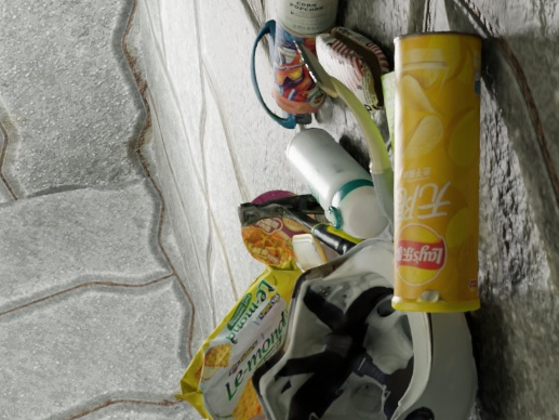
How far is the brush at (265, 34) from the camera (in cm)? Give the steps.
Edge pixels: (258, 29), (296, 127)
Physical size across the view ≈ 13.8 cm
Size in the image = √((296 − 258)² + (127 − 29)²) = 105 px
Focal length ≈ 990 px
Distance from the camera = focal length × physical size / size in the image = 990 × 13.8 / 105 = 130.1 cm
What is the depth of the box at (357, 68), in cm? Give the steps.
Edge pixels: (316, 41), (383, 102)
Physical size across the view ≈ 9.5 cm
Size in the image = √((383 − 316)² + (102 − 41)²) = 91 px
Distance from the camera = focal length × physical size / size in the image = 990 × 9.5 / 91 = 103.4 cm
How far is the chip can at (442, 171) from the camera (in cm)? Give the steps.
Edge pixels: (437, 31), (435, 313)
Physical size across the view ≈ 22.3 cm
Size in the image = √((437 − 435)² + (313 − 31)²) = 282 px
Distance from the camera = focal length × physical size / size in the image = 990 × 22.3 / 282 = 78.3 cm
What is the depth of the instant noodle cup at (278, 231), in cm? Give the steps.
Edge pixels: (240, 220), (320, 220)
Physical size across the view ≈ 11.9 cm
Size in the image = 320 − 240 = 80 px
Distance from the camera = focal length × physical size / size in the image = 990 × 11.9 / 80 = 147.3 cm
